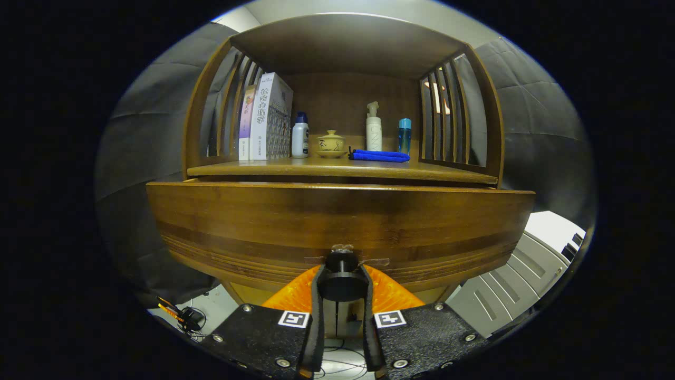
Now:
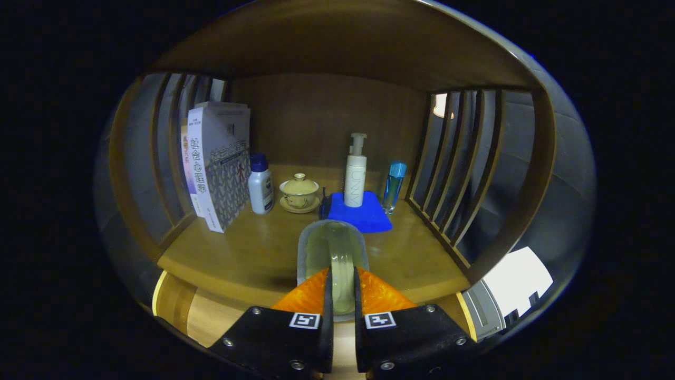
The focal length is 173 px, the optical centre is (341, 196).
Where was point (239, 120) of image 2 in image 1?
[288, 93]
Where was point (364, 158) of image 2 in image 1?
[378, 119]
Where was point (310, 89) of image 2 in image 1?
[334, 82]
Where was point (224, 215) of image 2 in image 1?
[270, 148]
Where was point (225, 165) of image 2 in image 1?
[277, 115]
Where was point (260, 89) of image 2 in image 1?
[298, 82]
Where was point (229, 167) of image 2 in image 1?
[279, 118]
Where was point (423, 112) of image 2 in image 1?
[416, 93]
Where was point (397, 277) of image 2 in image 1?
[423, 168]
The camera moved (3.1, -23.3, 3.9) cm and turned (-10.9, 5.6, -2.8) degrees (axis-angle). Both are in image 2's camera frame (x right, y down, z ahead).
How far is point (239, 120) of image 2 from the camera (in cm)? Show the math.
Same point in image 1: (288, 93)
Lens distortion: too large to triangulate
Estimated depth: about 25.9 cm
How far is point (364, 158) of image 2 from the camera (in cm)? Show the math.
Same point in image 1: (378, 119)
Lens distortion: too large to triangulate
Estimated depth: about 34.1 cm
